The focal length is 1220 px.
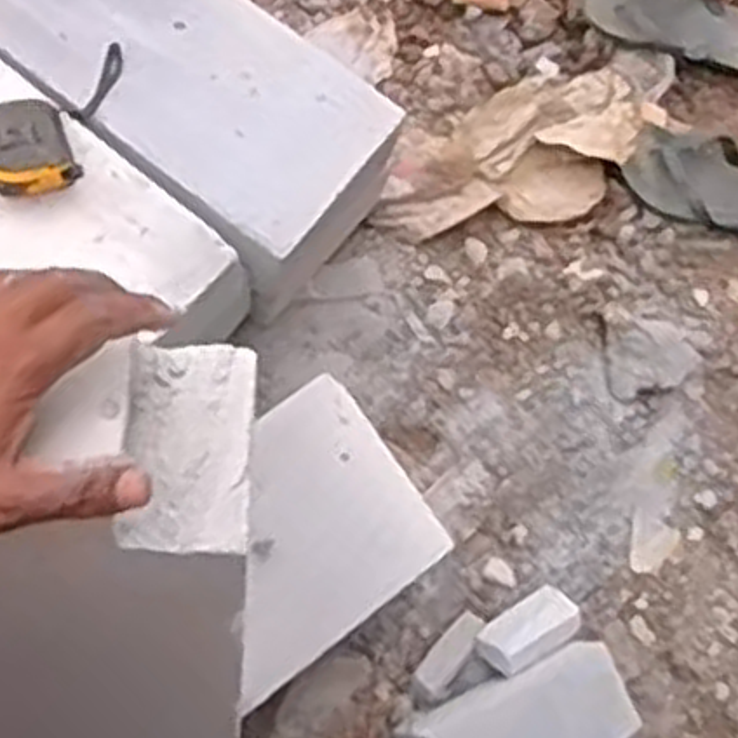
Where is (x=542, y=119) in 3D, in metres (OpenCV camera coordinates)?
(0.210, -0.303, 1.465)

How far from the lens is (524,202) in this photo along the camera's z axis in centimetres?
143.9

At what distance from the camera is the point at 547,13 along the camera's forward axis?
1598 millimetres

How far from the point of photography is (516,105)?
146.1cm

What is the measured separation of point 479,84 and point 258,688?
0.795 meters

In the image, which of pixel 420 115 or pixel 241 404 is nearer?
pixel 241 404

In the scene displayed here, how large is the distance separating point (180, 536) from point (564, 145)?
1.024 metres

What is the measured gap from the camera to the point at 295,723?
123.3 centimetres

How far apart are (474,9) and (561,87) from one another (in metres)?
0.160

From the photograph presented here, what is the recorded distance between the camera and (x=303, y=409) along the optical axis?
1.159 meters

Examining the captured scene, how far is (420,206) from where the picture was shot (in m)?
1.401

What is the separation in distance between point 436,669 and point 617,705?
0.186 meters

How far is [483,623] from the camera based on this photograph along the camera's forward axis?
4.317ft

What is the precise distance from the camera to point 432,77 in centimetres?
149.9

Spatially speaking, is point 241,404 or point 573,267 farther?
point 573,267

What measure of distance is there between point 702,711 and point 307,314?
1.992 ft

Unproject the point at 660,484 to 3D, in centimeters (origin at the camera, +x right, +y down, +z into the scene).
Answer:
(33.4, 13.1, 143.3)

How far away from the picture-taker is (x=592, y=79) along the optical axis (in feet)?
5.054

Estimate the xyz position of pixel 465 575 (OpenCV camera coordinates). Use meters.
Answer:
(0.102, 0.218, 1.331)

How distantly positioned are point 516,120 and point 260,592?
0.665 metres
